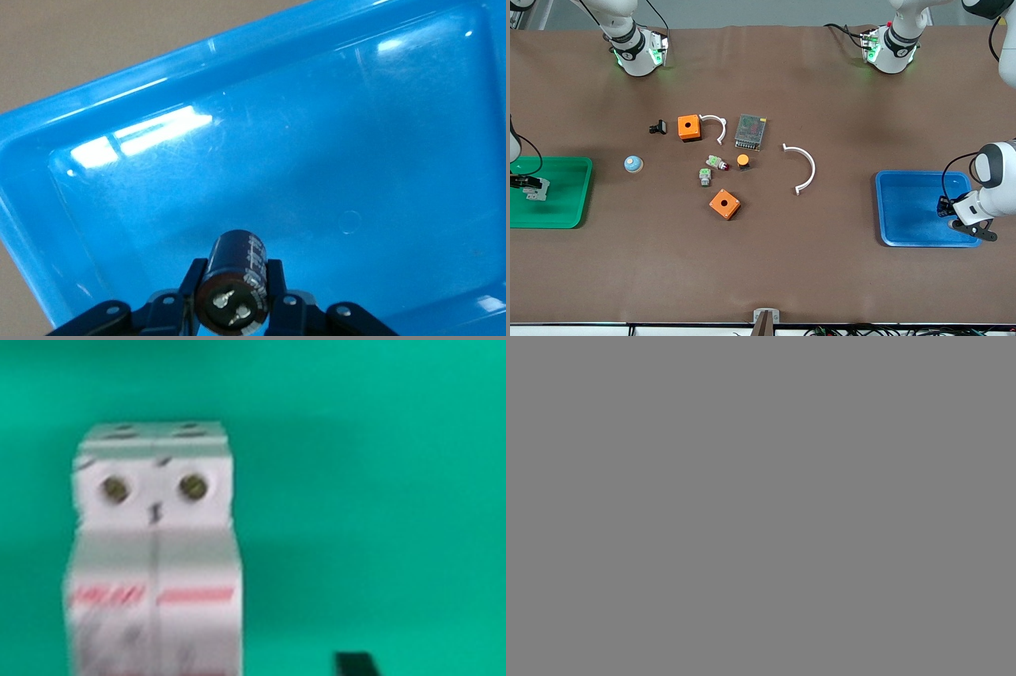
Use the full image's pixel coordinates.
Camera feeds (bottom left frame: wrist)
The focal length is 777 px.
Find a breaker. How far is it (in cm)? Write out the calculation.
Pixel: (152, 604)
Edge pixels: (67, 603), (243, 603)
Apparent size = 243 - 67 = 176 px
True size ≈ 3.7 cm
Distance = focal length × true size / apparent size = 777 × 3.7 / 176 = 16.3 cm
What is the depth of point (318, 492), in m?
0.224
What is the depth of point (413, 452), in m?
0.222
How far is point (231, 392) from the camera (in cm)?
21.7
